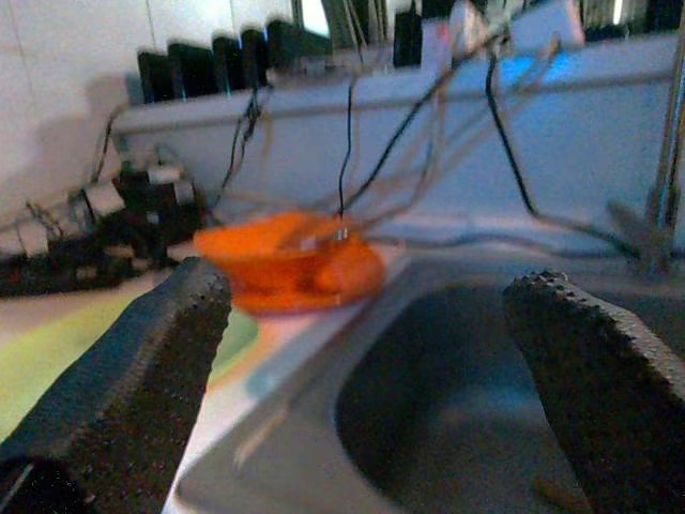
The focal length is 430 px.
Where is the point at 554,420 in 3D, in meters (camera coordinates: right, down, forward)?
(0.041, 0.033, 0.081)

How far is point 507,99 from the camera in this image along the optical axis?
499 millimetres

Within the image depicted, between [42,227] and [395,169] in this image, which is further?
[42,227]

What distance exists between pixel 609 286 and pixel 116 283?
0.576 meters

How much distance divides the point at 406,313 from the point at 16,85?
0.728 meters

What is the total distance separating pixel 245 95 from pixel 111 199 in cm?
27.8

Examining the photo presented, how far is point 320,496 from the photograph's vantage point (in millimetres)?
208

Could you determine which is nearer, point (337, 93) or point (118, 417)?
point (118, 417)

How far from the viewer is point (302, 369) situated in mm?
324

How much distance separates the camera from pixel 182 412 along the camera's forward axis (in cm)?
7.0

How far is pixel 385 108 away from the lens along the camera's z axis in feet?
1.867

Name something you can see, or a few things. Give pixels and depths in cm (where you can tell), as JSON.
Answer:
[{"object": "orange bowl", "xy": [284, 258]}, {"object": "basin", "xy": [448, 429], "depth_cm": 46.1}]

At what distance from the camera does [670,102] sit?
0.409 metres

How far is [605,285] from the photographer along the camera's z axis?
17.28 inches

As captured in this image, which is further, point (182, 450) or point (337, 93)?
point (337, 93)

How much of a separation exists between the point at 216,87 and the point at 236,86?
5.6 centimetres

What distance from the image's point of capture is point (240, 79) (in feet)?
2.488

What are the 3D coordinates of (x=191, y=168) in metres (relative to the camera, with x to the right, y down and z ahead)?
(-0.274, -0.148, 0.783)
